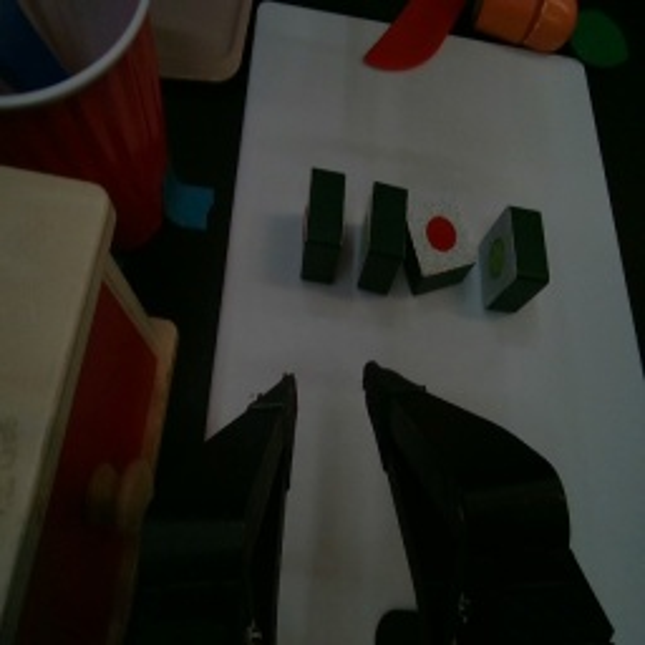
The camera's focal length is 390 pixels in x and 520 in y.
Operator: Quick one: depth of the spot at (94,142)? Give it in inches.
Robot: It's 6.2 in away.
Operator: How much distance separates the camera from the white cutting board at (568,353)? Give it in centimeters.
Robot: Looks like 23.1 cm.
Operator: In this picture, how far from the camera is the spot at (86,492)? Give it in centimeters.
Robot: The spot at (86,492) sits about 13.8 cm away.
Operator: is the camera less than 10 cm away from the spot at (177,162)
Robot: No
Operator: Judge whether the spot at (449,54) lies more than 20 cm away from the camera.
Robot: Yes
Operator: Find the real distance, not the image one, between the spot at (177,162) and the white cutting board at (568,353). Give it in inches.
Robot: Roughly 10.0 in in a straight line.
